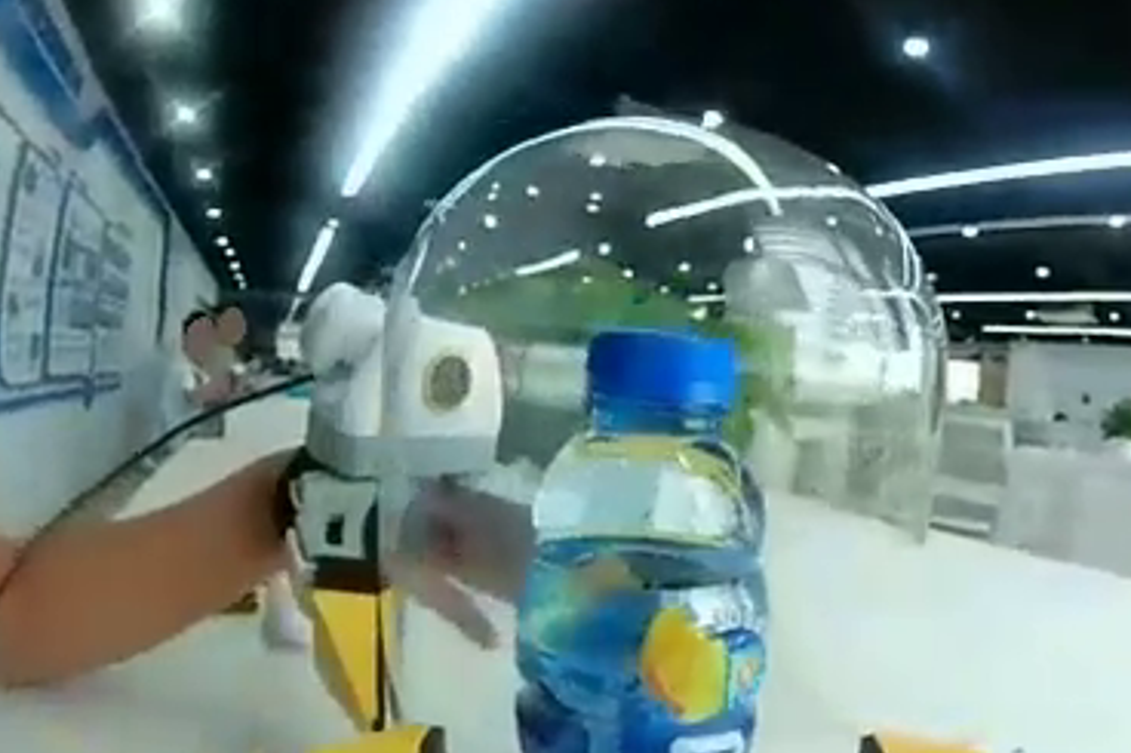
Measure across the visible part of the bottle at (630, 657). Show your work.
Real size ≈ 6.2 cm
Edges: (521, 652), (764, 664)
Apparent size = √((764 - 521)² + (664 - 652)²) = 243 px
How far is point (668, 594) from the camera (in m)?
0.148
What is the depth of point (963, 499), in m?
2.613
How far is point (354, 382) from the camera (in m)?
0.245
